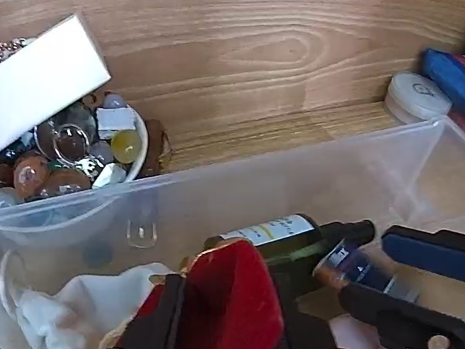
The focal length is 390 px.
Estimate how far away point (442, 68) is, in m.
0.317
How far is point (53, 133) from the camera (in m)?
0.173
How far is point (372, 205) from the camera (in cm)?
23.9
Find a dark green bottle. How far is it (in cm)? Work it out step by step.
Location: (293, 243)
Opposite edges: (284, 217), (304, 293)
Span in pixels = √((304 - 284)² + (293 - 217)²) = 79 px
Actual span ≈ 3.8 cm
Depth = focal length × actual span / span in pixels = 390 × 3.8 / 79 = 18.8 cm
